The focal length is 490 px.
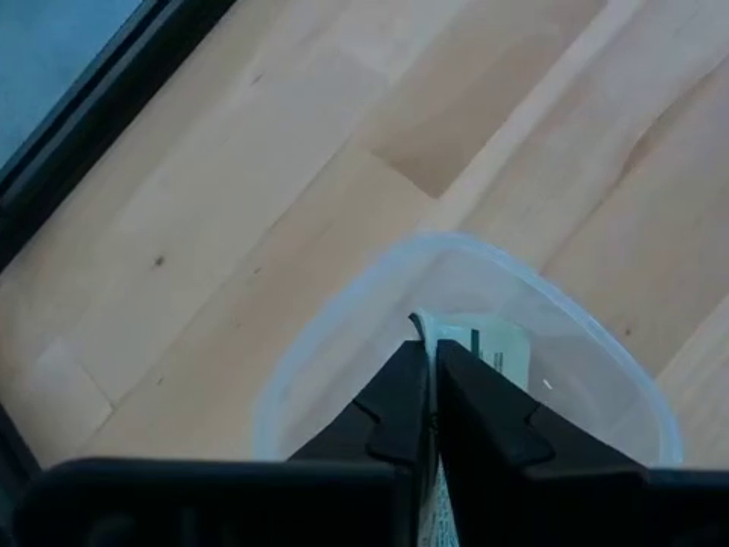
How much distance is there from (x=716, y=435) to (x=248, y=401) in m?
0.154

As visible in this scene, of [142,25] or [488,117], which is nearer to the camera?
[488,117]

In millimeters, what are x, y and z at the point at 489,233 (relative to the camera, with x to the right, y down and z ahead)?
(45, -14, 176)

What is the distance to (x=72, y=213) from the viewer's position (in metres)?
0.229

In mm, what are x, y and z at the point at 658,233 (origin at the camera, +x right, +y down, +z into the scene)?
(97, -13, 161)

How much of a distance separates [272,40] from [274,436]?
171 millimetres

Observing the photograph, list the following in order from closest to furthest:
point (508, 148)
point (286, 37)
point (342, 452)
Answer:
point (342, 452) → point (508, 148) → point (286, 37)

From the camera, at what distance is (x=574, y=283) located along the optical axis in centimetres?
16.4

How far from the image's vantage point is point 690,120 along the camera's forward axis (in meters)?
0.167

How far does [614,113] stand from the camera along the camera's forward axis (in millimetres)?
174

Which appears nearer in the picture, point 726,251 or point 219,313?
point 726,251

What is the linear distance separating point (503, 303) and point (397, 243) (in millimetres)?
44

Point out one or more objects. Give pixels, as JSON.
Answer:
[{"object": "sachet", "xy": [483, 338]}, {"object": "clear round bin", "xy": [333, 342]}]

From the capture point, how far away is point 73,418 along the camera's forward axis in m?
0.202

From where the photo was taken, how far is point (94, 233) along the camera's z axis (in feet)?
0.730

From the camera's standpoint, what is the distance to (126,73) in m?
0.223

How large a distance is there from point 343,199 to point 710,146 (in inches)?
5.07

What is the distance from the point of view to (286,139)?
20.8 cm
